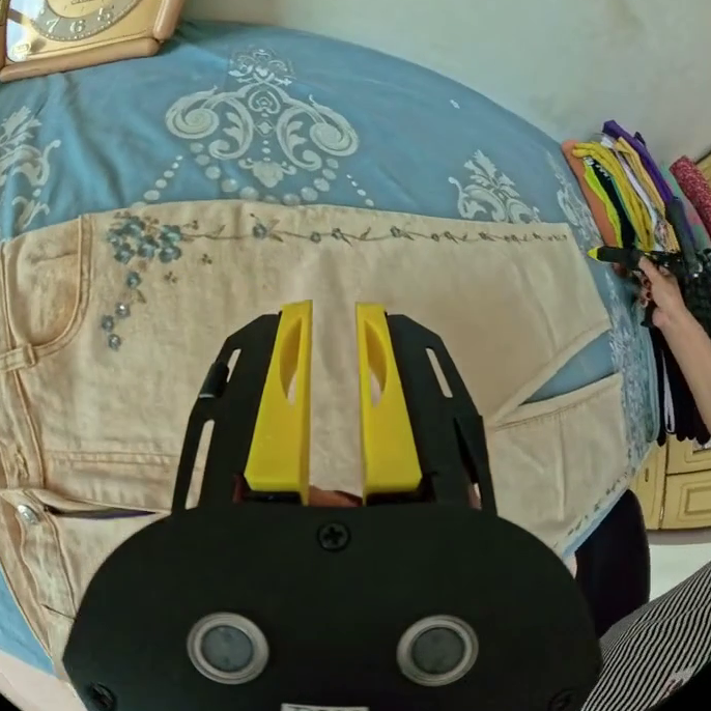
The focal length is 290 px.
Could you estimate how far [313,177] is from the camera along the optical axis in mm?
288

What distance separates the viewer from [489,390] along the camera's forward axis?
328mm

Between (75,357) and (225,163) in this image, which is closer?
(75,357)

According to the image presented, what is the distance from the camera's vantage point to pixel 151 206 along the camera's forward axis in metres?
0.192

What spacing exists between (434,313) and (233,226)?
0.742 ft

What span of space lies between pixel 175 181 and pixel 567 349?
59.3 centimetres

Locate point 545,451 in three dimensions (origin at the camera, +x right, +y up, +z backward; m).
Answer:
(0.262, -0.138, -0.350)

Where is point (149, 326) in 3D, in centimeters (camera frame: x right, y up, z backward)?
(-16.1, 1.8, -19.3)

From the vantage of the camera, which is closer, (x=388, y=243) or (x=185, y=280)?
(x=185, y=280)

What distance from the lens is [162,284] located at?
0.654 feet

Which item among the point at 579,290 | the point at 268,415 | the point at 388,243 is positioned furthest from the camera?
the point at 579,290

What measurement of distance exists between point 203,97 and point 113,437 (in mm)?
403

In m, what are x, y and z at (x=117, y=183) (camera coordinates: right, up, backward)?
(-0.241, 0.167, -0.199)

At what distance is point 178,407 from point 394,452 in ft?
0.636

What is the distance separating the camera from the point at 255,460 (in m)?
0.067

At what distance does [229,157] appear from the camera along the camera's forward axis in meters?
0.252

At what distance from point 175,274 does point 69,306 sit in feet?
0.312

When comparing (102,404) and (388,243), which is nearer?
(102,404)

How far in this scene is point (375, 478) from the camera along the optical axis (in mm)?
67

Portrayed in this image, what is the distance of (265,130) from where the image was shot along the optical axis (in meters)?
0.274

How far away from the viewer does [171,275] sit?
203 millimetres

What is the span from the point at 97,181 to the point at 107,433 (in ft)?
0.822

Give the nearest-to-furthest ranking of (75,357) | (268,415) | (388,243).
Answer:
(268,415) → (75,357) → (388,243)
